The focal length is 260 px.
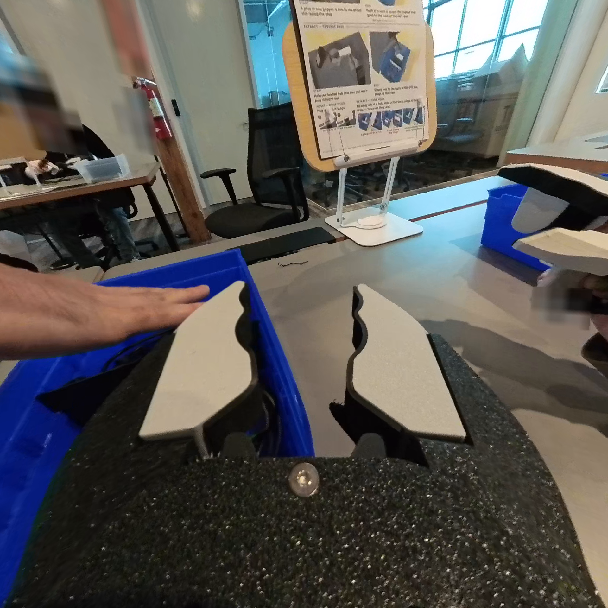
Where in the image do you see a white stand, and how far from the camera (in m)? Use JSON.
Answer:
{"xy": [378, 230], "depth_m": 0.607}

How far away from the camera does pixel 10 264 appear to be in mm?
1738

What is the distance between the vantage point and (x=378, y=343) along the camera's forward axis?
0.283 ft

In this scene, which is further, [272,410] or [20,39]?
[20,39]

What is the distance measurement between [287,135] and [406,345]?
68.89 inches

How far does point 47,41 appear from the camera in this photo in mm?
2396

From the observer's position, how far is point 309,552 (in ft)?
0.13

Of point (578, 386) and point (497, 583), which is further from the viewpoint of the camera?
point (578, 386)

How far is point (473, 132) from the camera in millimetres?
3413

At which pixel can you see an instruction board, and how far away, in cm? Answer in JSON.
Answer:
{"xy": [362, 82], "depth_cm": 48.7}

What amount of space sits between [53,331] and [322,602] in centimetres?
19.3

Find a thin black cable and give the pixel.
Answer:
[132,346]

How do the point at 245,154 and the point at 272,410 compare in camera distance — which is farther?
the point at 245,154

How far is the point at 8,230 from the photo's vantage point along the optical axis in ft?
5.79

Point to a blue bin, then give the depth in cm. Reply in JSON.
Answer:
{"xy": [283, 378], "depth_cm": 19.4}

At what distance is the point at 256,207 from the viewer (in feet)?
5.52

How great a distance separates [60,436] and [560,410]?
45.5cm

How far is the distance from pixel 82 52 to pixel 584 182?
408.4cm

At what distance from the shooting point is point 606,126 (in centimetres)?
286.8

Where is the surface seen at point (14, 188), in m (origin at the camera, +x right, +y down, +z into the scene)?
(-1.520, -0.606, 1.339)

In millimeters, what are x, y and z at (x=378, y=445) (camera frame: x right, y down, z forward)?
(17, 32, 57)

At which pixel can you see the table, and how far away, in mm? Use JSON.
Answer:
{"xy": [362, 269], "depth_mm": 481}
